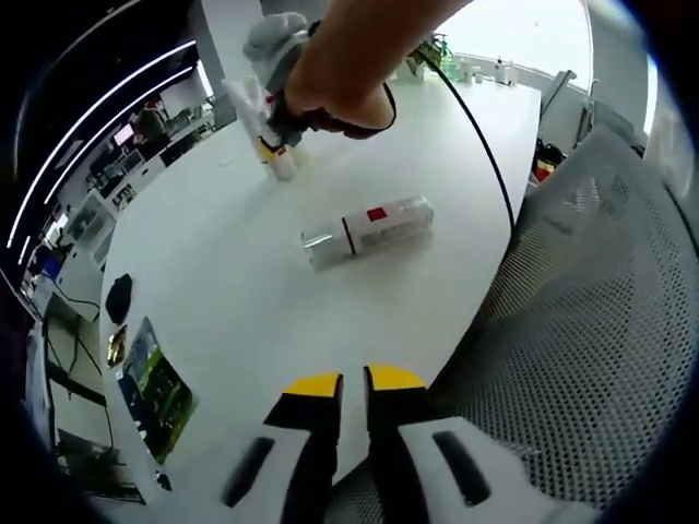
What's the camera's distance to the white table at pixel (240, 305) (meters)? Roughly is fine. Approximately 0.21 meters.
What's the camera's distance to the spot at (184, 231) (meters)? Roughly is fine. Approximately 0.32 meters.
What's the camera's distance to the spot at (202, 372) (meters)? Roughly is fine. Approximately 0.17 meters.
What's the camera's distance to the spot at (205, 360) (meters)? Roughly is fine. Approximately 0.17 meters.
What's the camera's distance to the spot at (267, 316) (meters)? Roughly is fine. Approximately 0.19 meters.
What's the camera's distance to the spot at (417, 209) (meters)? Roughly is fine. Approximately 0.21 meters.
